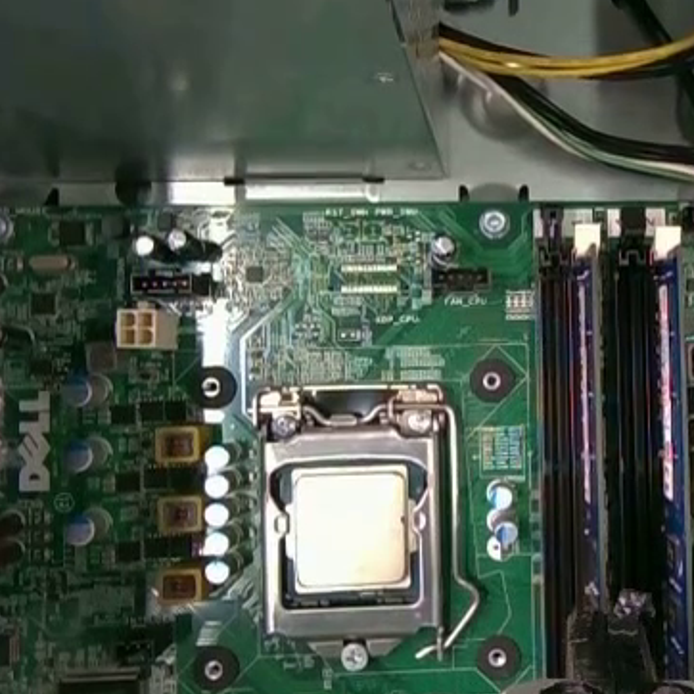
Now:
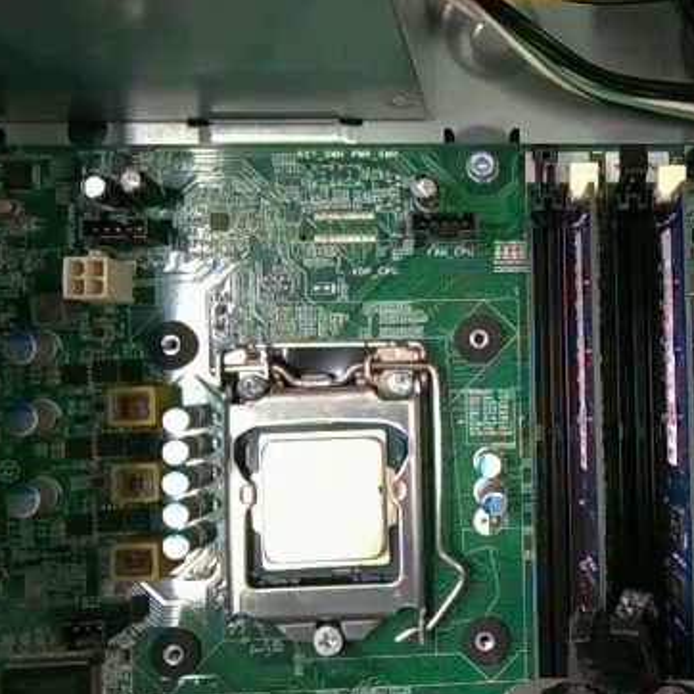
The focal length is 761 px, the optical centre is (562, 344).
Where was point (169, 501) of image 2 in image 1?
[211, 530]
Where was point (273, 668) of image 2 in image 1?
[304, 682]
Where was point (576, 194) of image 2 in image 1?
[580, 252]
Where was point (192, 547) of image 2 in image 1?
[231, 572]
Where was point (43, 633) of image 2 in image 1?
[95, 651]
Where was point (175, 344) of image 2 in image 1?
[215, 386]
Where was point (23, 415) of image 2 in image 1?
[80, 452]
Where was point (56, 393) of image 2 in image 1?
[107, 432]
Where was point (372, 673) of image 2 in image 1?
[395, 687]
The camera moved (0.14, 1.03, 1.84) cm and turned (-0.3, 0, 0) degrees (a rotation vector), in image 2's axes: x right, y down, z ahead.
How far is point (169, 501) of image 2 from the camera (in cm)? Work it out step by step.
Same point in image 1: (211, 530)
Lens distortion: small
Without the rotation = (211, 530) rotated by (0.3, 0, 0) degrees = (211, 526)
Shift in x = 211 - 169 = 42 px
Pixels from centre = 211 - 562 = -351 px
Depth = (focal length · move right - pixels from centre · move ahead) / shift = (761 · 0.14 - (-351) · 1.84) / 42 = (106.54 - (-645.84)) / 42 = 752.38 / 42 = 17.9 cm
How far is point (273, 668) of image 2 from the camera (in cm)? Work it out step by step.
Same point in image 1: (304, 682)
Lens distortion: small
Without the rotation = (304, 682) rotated by (0.3, 0, 0) degrees = (305, 677)
Shift in x = 305 - 273 = 32 px
Pixels from centre = 305 - 562 = -257 px
Depth = (focal length · move right - pixels from centre · move ahead) / shift = (761 · 0.14 - (-257) · 1.84) / 32 = (106.54 - (-472.88)) / 32 = 579.42 / 32 = 18.1 cm
